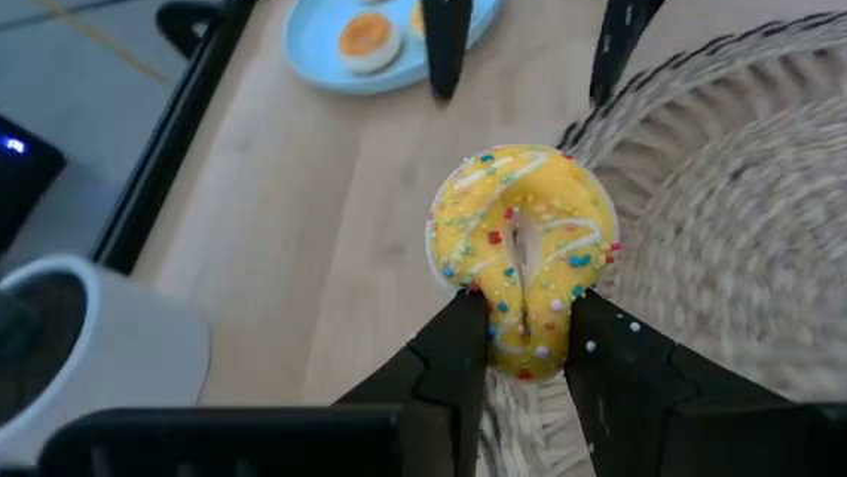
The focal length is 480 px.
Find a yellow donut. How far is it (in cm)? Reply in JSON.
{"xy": [522, 238], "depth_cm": 10.0}
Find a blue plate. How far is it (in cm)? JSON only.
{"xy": [330, 3], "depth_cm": 41.6}
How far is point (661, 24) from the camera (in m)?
0.31
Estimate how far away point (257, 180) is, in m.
0.34
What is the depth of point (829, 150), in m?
0.23
